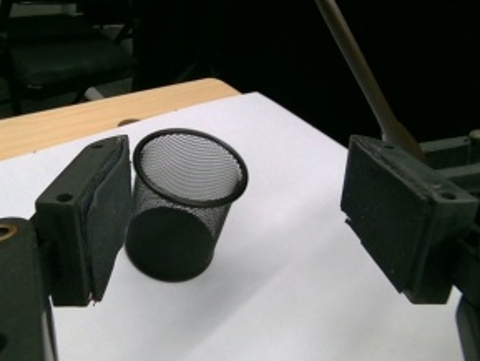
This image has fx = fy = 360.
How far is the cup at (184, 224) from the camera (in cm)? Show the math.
Real size: about 12.8 cm
Endpoints: (179, 280), (193, 131)
Size in the image = sqrt((193 - 179)^2 + (280 - 131)^2) = 150 px
Distance from the camera = focal length * real size / size in the image = 360 * 12.8 / 150 = 30.7 cm
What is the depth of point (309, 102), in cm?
131.5
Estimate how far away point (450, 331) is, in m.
0.34
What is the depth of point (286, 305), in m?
0.32
